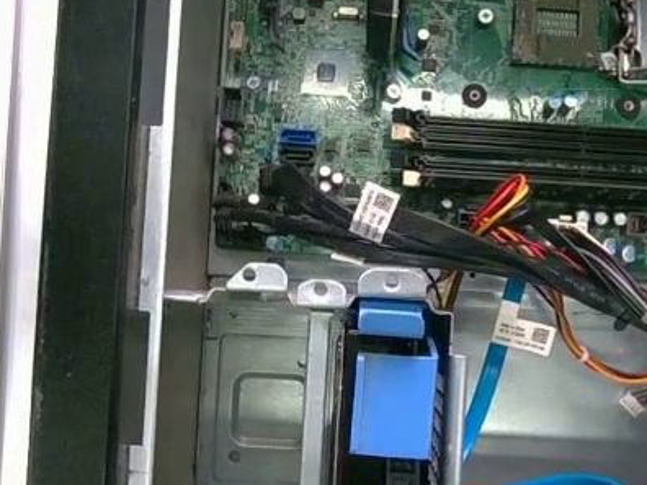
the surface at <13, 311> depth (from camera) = 33.4 centimetres.
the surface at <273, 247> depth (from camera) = 31.0 centimetres.
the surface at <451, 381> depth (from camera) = 17.4 centimetres.
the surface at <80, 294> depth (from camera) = 15.2 centimetres.
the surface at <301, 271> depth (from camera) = 32.0 centimetres.
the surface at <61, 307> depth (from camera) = 15.2 centimetres.
